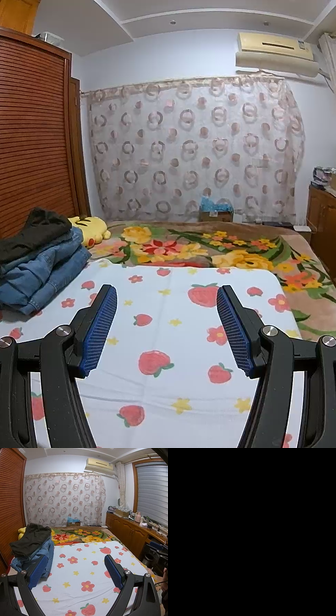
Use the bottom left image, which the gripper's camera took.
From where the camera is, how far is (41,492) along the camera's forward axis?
1567 millimetres

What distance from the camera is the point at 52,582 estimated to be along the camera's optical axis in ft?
0.803

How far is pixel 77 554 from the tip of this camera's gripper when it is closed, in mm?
310

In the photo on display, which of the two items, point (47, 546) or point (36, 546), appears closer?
point (36, 546)

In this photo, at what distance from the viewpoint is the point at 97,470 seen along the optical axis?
1.613 meters

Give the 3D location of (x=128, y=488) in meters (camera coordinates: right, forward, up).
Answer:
(1.224, 1.649, 1.164)

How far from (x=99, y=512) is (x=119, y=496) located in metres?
0.855

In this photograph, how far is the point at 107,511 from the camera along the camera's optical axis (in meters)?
2.178

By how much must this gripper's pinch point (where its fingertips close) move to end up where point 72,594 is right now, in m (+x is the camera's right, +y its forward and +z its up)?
(-0.018, 0.080, -0.172)

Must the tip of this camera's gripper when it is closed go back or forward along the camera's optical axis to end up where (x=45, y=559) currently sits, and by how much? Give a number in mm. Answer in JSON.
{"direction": "back", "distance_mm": 33}

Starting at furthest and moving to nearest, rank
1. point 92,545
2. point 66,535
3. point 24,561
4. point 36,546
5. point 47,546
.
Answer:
point 66,535 > point 92,545 > point 47,546 > point 36,546 > point 24,561

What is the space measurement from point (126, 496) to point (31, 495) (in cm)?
247.5

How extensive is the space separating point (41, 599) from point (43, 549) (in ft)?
0.641

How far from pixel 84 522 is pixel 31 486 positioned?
5.593 feet

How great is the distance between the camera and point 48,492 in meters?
1.619

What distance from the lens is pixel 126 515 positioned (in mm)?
1668

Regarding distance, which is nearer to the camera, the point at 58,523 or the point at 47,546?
the point at 47,546

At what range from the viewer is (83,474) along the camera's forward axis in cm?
165.4

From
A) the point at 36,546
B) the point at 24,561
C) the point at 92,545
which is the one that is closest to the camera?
the point at 24,561

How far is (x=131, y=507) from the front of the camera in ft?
5.599

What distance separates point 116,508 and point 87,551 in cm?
175.8

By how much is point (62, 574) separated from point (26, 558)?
0.161 m

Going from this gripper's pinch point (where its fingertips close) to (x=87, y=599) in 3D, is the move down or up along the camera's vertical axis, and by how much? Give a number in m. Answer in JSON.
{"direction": "down", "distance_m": 0.183}

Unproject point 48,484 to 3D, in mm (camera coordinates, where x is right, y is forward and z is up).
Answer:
(-832, 1536, 1152)

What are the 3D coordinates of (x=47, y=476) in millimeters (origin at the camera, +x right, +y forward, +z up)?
(-841, 1441, 1357)

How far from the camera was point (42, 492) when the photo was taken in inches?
61.81

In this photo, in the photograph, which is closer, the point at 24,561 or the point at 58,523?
the point at 24,561
